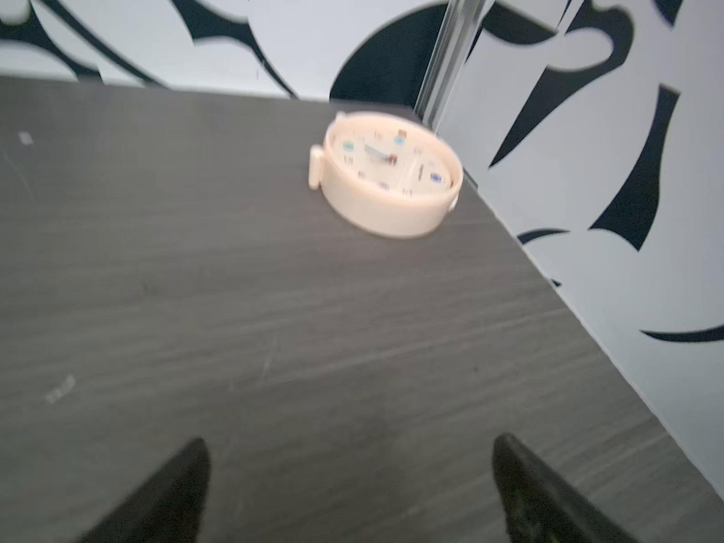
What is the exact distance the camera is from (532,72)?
0.316 metres

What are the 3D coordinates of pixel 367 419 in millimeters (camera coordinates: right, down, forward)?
(3, 72, 158)

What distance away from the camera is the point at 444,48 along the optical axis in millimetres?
395

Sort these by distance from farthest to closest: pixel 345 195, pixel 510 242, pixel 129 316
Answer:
1. pixel 510 242
2. pixel 345 195
3. pixel 129 316

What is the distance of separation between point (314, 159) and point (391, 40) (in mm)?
255

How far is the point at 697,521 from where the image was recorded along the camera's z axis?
0.170 meters

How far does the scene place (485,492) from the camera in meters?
0.150

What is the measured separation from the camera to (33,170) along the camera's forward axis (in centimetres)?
21.2

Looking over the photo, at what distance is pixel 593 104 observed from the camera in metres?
0.268

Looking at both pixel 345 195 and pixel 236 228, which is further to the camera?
pixel 345 195

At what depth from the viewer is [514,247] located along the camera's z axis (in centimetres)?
29.2

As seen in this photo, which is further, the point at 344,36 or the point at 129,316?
the point at 344,36

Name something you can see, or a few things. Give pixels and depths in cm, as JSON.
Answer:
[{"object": "clock", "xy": [390, 173], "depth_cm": 25.5}]

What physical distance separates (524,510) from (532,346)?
6.52 inches

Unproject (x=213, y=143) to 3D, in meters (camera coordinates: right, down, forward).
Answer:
(-0.139, -0.112, 0.282)

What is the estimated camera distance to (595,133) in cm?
26.9

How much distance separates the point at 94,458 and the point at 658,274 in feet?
1.212

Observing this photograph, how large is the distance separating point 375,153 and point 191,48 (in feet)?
0.841
